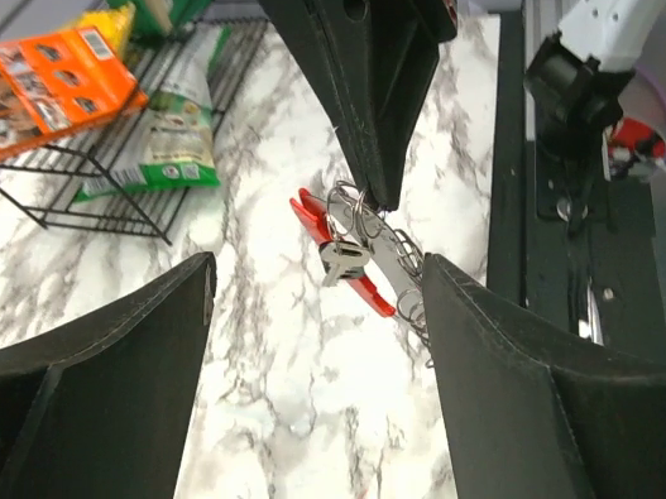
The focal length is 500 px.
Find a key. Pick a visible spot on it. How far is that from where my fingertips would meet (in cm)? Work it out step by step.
Where the fingertips would meet: at (317, 264), depth ≈ 14.9 cm
Key: at (344, 259), depth ≈ 22.4 cm
Ahead = object depth - fingertip depth = 22.4 - 14.9 = 7.5 cm
Right of the fingertips ≈ 0.9 cm
Down from the fingertips ≈ 0.7 cm
Total distance = √(ahead² + right² + down²) = √(7.5² + 0.9² + 0.7²) = 7.6 cm
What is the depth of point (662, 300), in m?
0.463
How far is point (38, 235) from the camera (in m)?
0.655
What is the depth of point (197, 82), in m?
0.648
